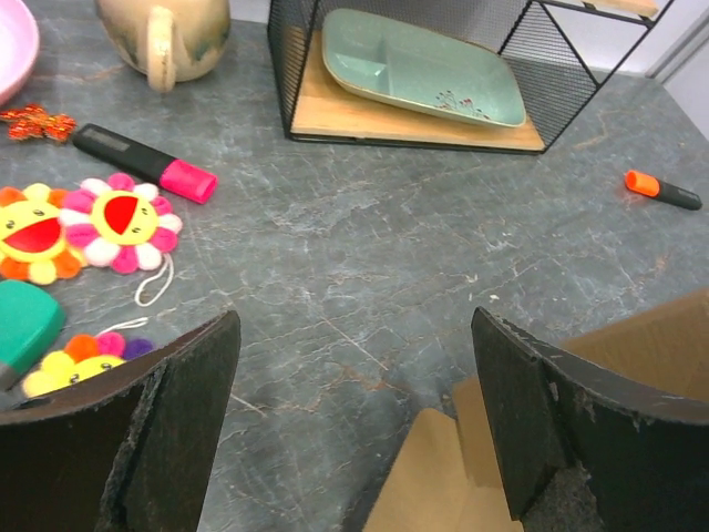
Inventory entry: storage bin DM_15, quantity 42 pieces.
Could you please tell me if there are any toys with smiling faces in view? Yes, there are.
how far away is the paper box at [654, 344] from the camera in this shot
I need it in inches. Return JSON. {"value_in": 6.7}
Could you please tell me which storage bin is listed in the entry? DM_15
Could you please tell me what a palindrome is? A palindrome is a word or phrase that reads the same forwards and backwards.
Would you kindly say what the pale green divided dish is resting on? The dish is resting on the wooden shelf of the black mesh rack.
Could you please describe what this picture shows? A gripper is held over a grey marbled surface with smiling flower toys, highlighters, a mug, a cardboard box and a mesh rack holding a green dish.
